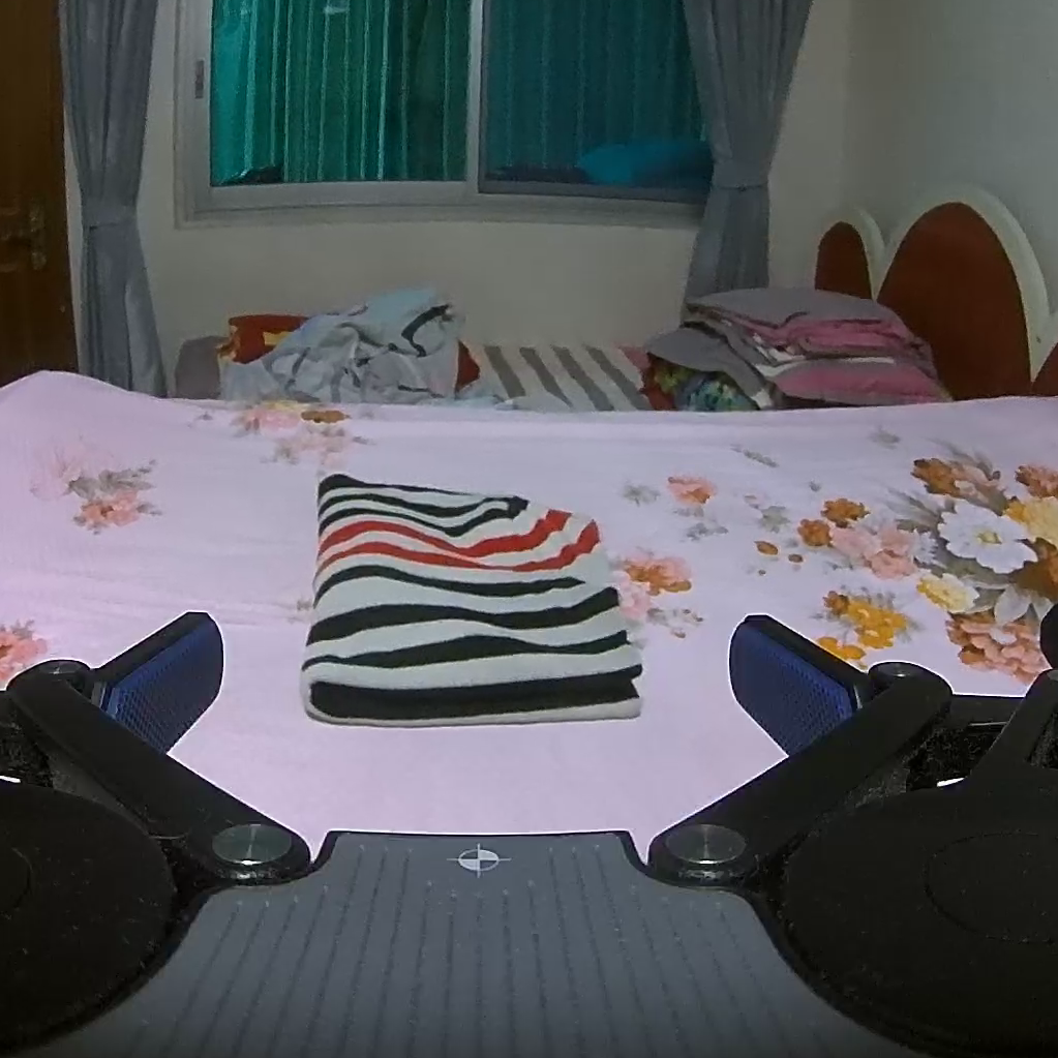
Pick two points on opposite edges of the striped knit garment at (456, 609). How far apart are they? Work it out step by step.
True size ≈ 21.5 cm
Edge pixels: (315, 596), (626, 625)
Size in the image = √((626 - 315)² + (625 - 596)²) = 312 px
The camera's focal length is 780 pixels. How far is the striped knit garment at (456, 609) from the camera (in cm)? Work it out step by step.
Depth = focal length × true size / size in the image = 780 × 21.5 / 312 = 53.8 cm
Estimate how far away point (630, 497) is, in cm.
79.3
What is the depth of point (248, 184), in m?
2.176
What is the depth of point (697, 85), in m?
2.269
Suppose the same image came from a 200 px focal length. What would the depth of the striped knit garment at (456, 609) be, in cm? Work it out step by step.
Depth = focal length × true size / size in the image = 200 × 21.5 / 312 = 13.8 cm
